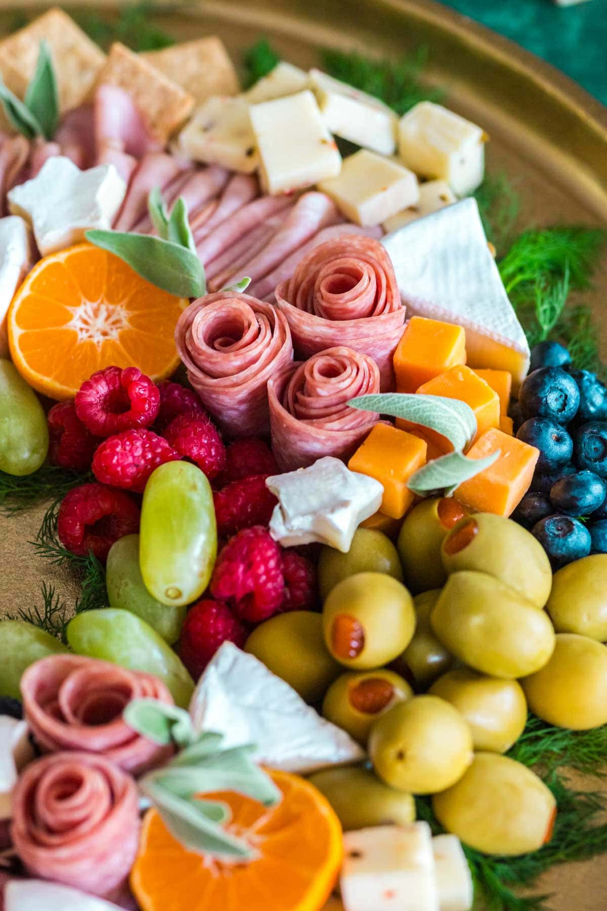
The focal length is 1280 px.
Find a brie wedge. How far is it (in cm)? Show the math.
Location: (460, 284)
Endpoints: (418, 220), (521, 381)
Size in pixels = √((521 - 418)² + (381 - 220)²) = 191 px
Actual size ≈ 5.2 cm
Distance = focal length × actual size / size in pixels = 1280 × 5.2 / 191 = 34.8 cm
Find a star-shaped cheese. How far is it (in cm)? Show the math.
Location: (68, 201)
Endpoints: (13, 214), (126, 184)
Size in pixels = √((126 - 13)² + (214 - 184)²) = 117 px
Actual size ≈ 3.3 cm
Distance = focal length × actual size / size in pixels = 1280 × 3.3 / 117 = 36.1 cm
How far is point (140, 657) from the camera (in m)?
0.29
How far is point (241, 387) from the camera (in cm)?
31.5
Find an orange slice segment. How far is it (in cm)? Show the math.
Location: (90, 322)
Endpoints: (8, 325), (177, 316)
Size in pixels = √((177 - 8)² + (325 - 316)²) = 169 px
Actual size ≈ 4.6 cm
Distance = focal length × actual size / size in pixels = 1280 × 4.6 / 169 = 34.8 cm
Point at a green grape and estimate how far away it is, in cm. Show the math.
Location: (177, 533)
Endpoints: (176, 602), (179, 462)
Size in pixels = √((179 - 176)² + (602 - 462)²) = 140 px
Actual size ≈ 3.3 cm
Distance = focal length × actual size / size in pixels = 1280 × 3.3 / 140 = 30.2 cm
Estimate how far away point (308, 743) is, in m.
0.28
